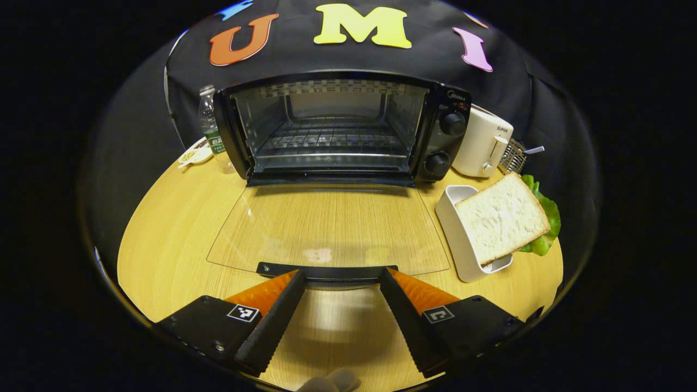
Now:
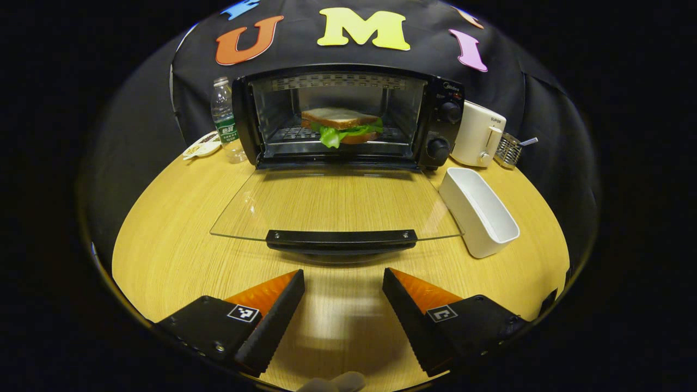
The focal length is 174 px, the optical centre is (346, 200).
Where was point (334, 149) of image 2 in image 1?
[326, 164]
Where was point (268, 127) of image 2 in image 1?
[257, 139]
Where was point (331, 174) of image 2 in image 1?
[323, 190]
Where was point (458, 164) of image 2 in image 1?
[458, 175]
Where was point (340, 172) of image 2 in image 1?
[332, 186]
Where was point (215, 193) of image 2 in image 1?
[209, 207]
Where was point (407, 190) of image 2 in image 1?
[401, 208]
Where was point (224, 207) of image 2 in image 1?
[218, 223]
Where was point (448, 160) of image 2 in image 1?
[449, 171]
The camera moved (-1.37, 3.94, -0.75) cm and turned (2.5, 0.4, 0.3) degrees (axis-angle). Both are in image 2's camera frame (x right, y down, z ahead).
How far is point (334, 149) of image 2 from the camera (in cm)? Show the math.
Match in image 1: (326, 164)
Lens distortion: too large to triangulate
Depth ≈ 25.5 cm
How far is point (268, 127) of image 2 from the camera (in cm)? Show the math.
Match in image 1: (257, 139)
Lens distortion: too large to triangulate
Depth ≈ 25.0 cm
